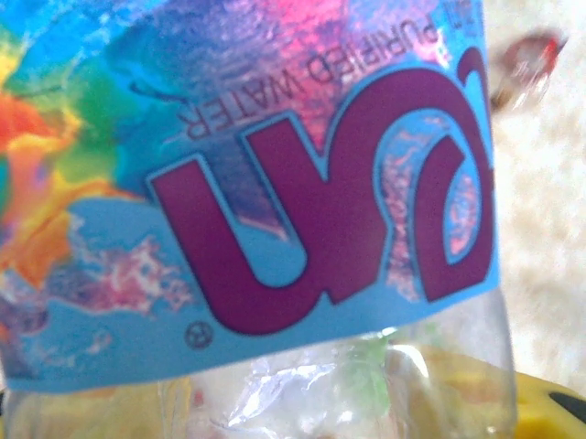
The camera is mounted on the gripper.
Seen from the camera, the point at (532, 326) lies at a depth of 40.1 centimetres.
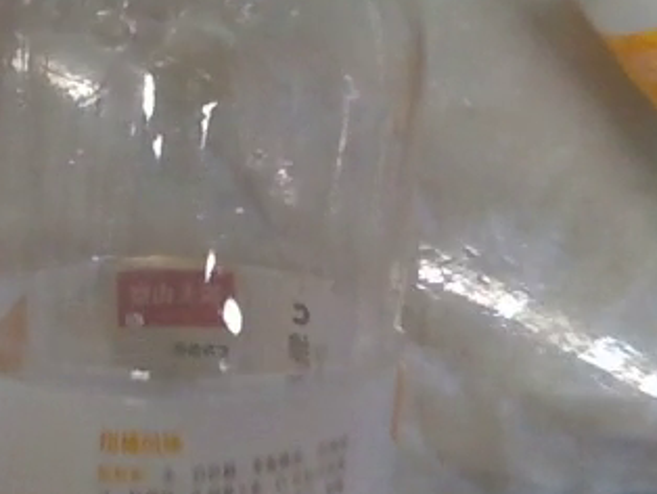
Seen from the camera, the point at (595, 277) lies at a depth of 16.7 centimetres.
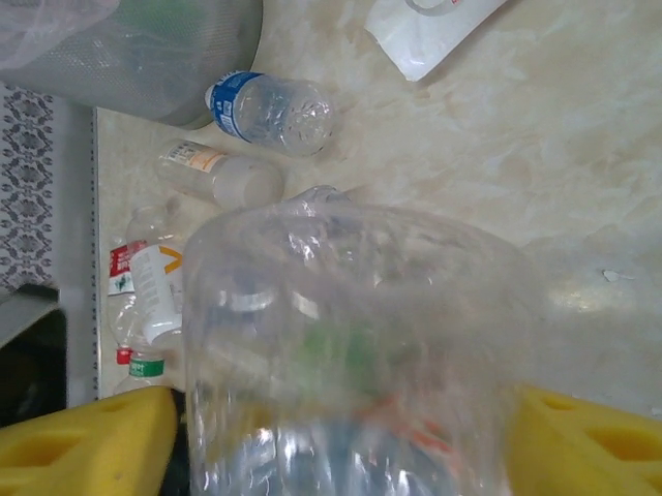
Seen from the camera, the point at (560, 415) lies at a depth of 7.4 centimetres.
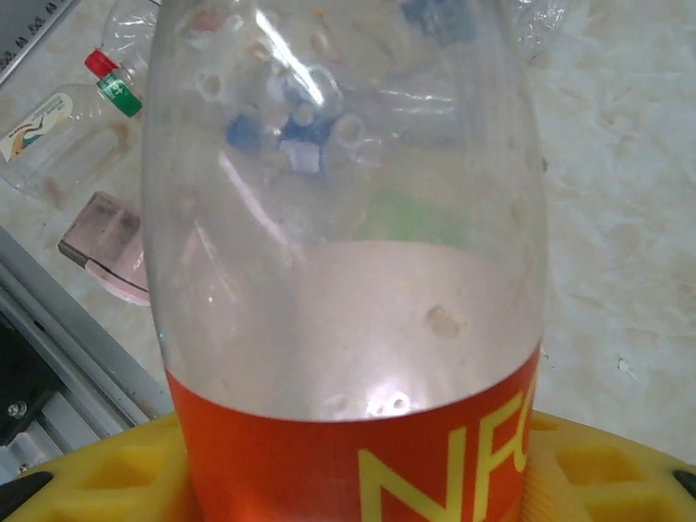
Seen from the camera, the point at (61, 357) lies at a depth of 37.7 centimetres.
